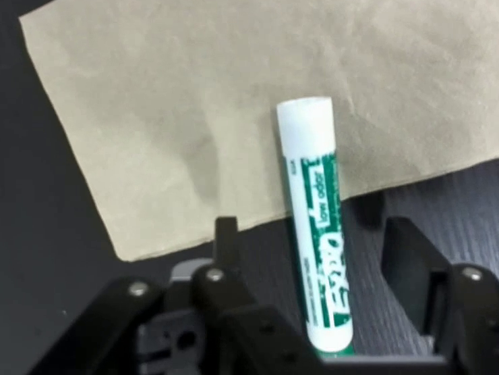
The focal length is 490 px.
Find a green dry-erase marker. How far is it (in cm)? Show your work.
Location: (316, 223)
Edges: (294, 229), (342, 224)
Span in pixels = √((342 - 294)² + (229 - 224)²) = 48 px
Real span ≈ 1.6 cm
Depth = focal length · real span / span in pixels = 490 · 1.6 / 48 = 16.3 cm
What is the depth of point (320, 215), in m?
0.162
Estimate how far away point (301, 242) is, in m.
0.168
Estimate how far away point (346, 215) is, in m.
0.180
